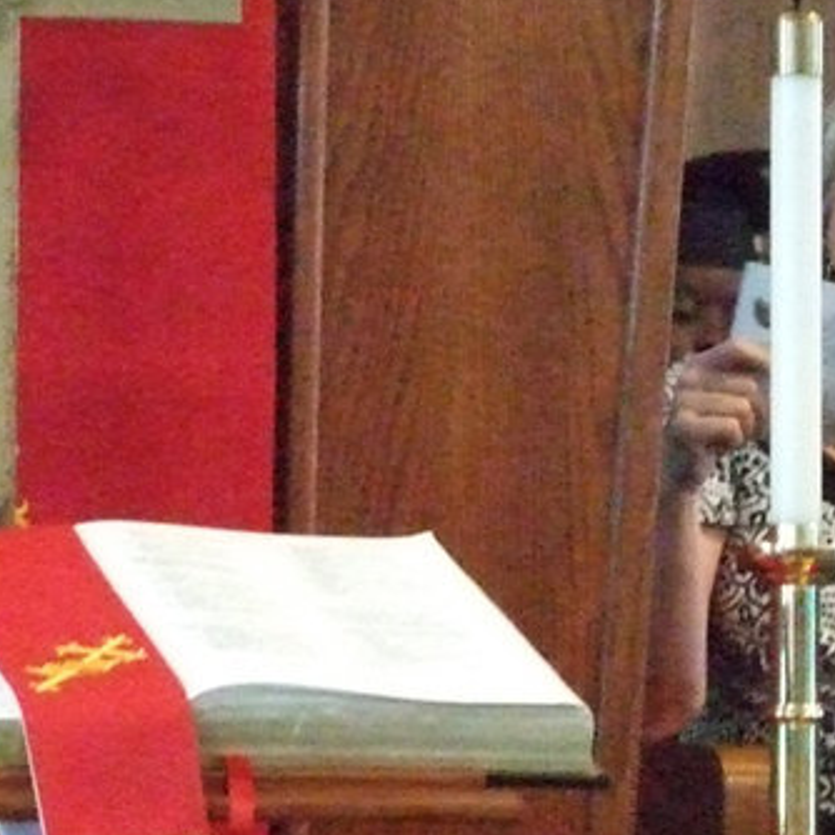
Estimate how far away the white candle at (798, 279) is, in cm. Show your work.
Edge pixels: (798, 9), (794, 549)
Physical size ≈ 29.7 cm
Apparent size = √((798 - 794)² + (549 - 9)²) = 540 px
Focal length ≈ 9030 px
Distance = focal length · physical size / apparent size = 9030 · 29.7 / 540 = 496.6 cm
